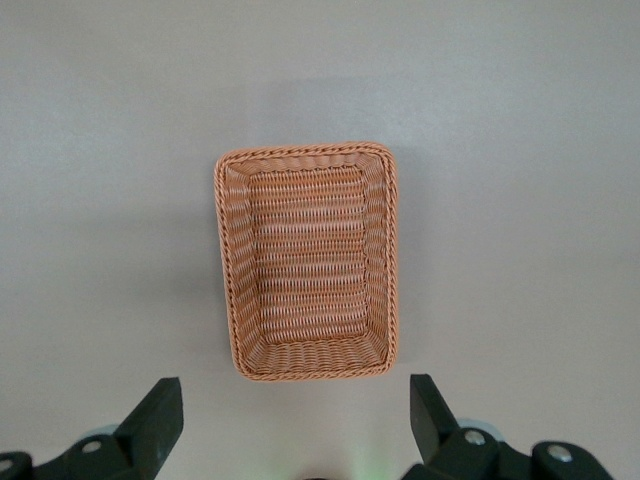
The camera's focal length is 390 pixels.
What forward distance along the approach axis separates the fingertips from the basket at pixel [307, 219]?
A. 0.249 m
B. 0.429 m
B
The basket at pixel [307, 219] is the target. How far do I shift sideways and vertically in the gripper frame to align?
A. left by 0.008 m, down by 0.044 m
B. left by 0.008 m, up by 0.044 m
B
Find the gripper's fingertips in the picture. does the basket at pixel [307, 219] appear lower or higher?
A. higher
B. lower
A
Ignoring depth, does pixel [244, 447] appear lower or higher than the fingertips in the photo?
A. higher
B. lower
B
